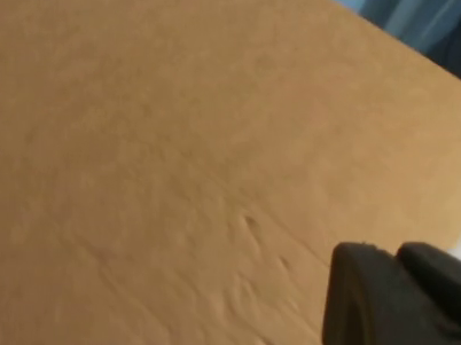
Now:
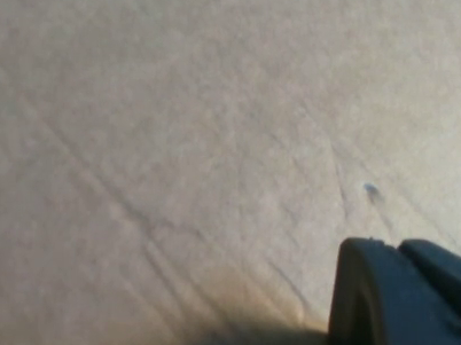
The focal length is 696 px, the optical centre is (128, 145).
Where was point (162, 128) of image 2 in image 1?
[112, 203]
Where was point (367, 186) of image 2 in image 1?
[247, 218]
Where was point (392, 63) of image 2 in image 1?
[277, 135]
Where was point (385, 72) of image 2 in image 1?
[271, 142]
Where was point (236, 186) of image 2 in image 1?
[158, 230]
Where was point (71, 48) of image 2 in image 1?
[57, 164]
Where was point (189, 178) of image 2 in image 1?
[128, 229]
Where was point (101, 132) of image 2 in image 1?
[75, 210]
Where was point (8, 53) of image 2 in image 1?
[21, 173]
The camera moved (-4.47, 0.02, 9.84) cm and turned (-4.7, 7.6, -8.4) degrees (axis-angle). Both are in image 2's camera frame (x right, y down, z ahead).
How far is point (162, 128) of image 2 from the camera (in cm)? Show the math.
Same point in image 1: (112, 203)
Lens distortion: small
Without the rotation = (112, 203) rotated by (4.7, -7.6, 8.4) degrees = (15, 136)
Shift in x = 15 − 162 = -147 px
Pixels from centre = 15 − 128 = -113 px
Depth = (focal length × move right − pixels from centre × move ahead) / shift = (696 × (-4.47) − (-113) × 9.84) / (-147) = (-3111.12 − (-1111.92)) / (-147) = -1999.2 / (-147) = 13.6 cm
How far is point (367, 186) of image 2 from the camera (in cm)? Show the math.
Same point in image 1: (247, 218)
Lens distortion: small
Without the rotation = (247, 218) rotated by (4.7, -7.6, 8.4) degrees = (146, 170)
Shift in x = 146 − 367 = -221 px
Pixels from centre = 146 − 128 = 18 px
Depth = (focal length × move right − pixels from centre × move ahead) / shift = (696 × (-4.47) − 18 × 9.84) / (-221) = (-3111.12 − 177.12) / (-221) = -3288.24 / (-221) = 14.9 cm
